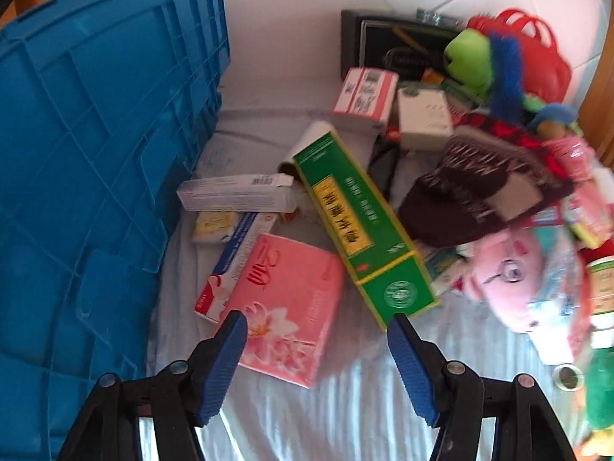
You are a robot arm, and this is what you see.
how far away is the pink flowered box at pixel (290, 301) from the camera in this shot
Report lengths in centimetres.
20.1 centimetres
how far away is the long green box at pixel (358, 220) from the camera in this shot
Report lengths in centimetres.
21.5 centimetres
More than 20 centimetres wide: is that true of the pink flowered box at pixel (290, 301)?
no
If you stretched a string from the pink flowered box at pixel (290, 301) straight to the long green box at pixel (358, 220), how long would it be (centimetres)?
8.6 centimetres
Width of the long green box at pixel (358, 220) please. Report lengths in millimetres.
55 millimetres
